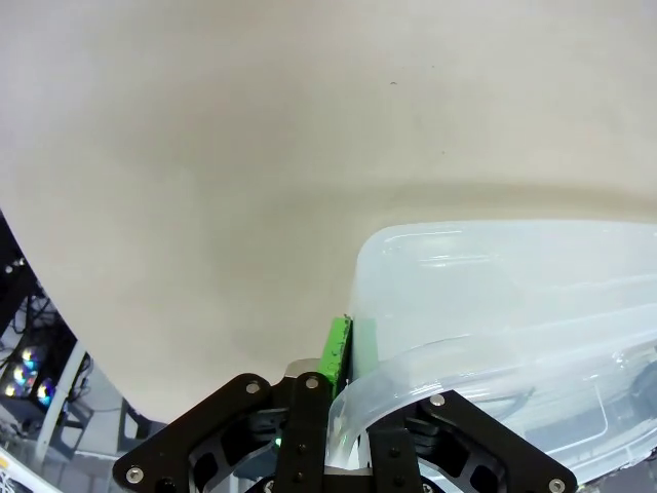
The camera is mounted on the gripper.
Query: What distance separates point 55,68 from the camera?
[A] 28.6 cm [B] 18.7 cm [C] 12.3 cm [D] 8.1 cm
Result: [C] 12.3 cm
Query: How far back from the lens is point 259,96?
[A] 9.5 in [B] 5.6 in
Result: [B] 5.6 in
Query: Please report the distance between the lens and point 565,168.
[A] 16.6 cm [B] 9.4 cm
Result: [A] 16.6 cm
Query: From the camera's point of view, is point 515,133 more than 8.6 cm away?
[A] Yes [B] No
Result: [A] Yes
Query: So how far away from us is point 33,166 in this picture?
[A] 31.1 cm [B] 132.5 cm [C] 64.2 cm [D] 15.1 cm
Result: [D] 15.1 cm
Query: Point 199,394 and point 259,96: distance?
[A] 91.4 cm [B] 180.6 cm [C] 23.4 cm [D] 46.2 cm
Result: [C] 23.4 cm
